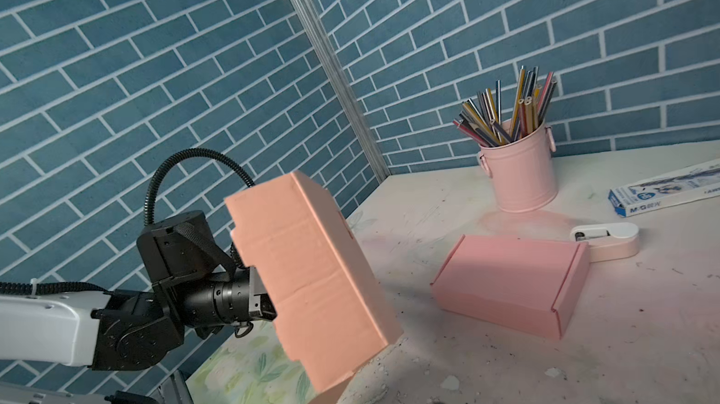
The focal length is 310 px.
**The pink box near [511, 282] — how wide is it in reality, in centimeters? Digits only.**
10.9

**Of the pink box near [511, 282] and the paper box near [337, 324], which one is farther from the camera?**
pink box

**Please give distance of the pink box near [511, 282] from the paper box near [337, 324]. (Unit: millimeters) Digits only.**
301

